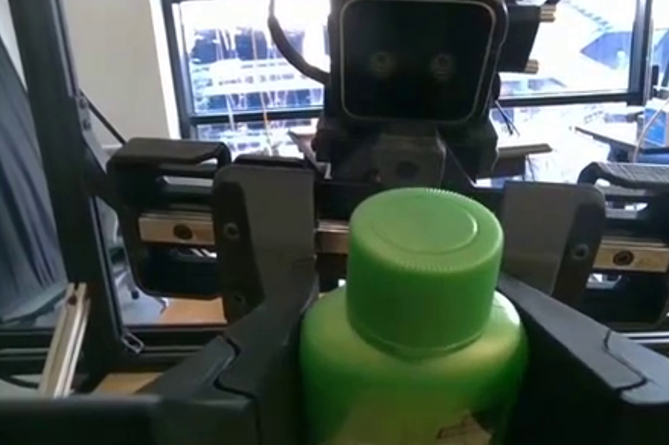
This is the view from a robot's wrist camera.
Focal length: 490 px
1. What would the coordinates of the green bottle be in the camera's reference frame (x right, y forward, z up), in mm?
(8, 66, -18)
